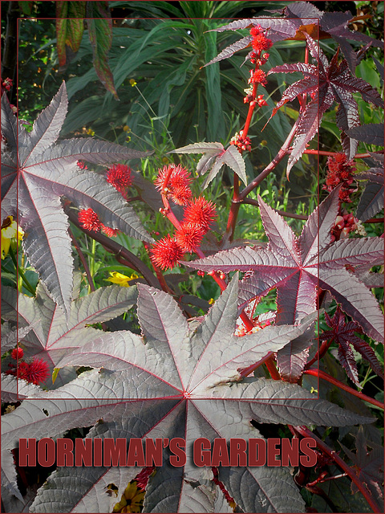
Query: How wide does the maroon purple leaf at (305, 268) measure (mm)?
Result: 242 mm.
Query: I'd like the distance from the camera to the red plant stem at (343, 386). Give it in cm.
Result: 82.8 cm.
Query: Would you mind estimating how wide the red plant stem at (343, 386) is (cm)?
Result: 0.7 cm.
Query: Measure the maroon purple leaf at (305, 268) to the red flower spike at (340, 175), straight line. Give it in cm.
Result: 14.9 cm.
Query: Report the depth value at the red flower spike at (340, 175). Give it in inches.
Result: 36.1 in.
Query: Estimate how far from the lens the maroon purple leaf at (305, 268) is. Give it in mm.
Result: 862 mm.
